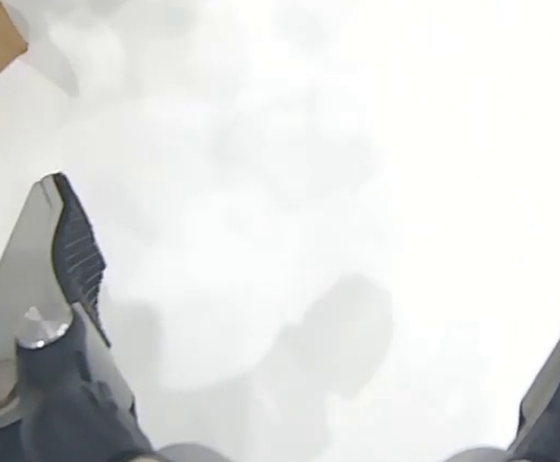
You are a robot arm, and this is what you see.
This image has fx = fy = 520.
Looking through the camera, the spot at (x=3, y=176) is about 23.1 cm away.
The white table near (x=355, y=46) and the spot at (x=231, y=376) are 17.0 cm apart.
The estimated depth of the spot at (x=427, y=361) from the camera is 25.6 cm.
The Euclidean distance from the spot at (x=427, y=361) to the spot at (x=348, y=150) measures 10.8 cm.
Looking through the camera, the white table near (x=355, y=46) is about 26.6 cm away.
